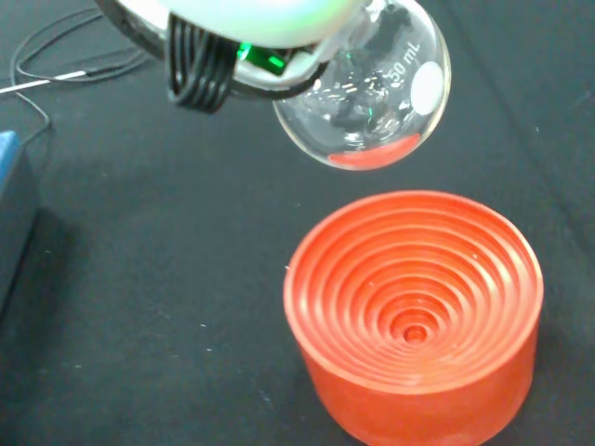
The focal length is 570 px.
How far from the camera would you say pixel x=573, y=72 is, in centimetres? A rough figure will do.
Roughly 38 cm from the viewpoint.
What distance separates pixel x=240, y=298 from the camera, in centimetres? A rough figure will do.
About 30 cm from the camera.
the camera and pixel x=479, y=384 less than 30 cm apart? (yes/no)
yes
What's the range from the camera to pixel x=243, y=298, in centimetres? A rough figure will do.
The depth is 30 cm.
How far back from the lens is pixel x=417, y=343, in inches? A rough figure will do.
Estimated at 10 in.
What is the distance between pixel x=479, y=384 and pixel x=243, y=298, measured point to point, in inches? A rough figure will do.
Around 5 in, point to point.
